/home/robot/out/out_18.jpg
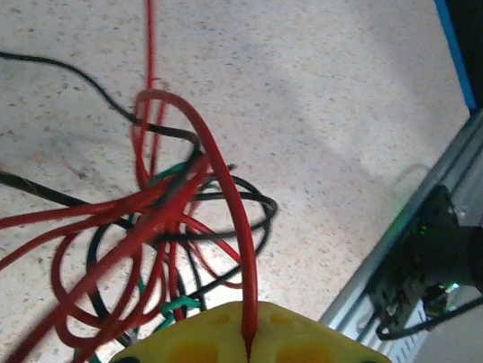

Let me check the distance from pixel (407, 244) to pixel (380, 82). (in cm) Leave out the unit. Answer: 18.0
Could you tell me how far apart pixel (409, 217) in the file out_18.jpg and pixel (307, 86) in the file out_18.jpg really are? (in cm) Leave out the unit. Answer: 20.0
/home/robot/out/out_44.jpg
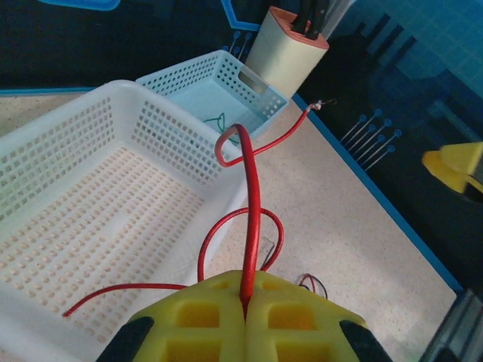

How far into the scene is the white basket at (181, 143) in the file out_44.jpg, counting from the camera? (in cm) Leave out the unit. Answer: 48.6
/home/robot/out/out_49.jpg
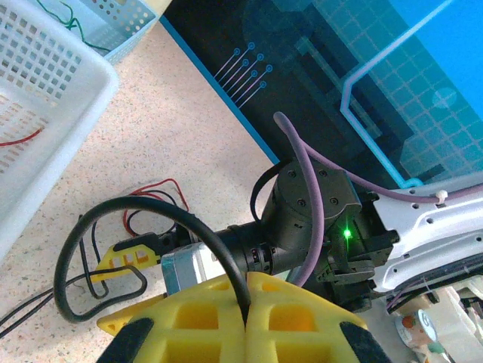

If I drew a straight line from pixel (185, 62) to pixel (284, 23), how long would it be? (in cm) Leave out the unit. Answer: 25.8
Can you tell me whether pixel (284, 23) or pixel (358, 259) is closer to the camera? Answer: pixel (358, 259)
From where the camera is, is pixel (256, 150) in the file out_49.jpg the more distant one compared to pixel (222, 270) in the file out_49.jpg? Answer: yes
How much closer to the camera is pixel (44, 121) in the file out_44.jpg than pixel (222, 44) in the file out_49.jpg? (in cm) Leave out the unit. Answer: 42.6
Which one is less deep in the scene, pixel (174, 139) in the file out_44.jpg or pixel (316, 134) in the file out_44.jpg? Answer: pixel (174, 139) in the file out_44.jpg
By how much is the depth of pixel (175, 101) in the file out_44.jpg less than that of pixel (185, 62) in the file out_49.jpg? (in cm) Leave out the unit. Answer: 10.2
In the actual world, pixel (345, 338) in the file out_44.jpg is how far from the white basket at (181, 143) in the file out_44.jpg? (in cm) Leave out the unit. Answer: 45.5
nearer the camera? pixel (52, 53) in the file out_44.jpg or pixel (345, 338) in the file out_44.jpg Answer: pixel (345, 338) in the file out_44.jpg
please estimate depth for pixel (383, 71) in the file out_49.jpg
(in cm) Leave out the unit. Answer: 64.2
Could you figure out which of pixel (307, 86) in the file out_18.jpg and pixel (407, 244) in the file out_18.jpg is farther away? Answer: pixel (407, 244) in the file out_18.jpg
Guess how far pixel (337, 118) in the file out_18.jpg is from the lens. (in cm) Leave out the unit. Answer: 33.5
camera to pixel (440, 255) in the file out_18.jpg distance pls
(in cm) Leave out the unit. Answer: 35.3
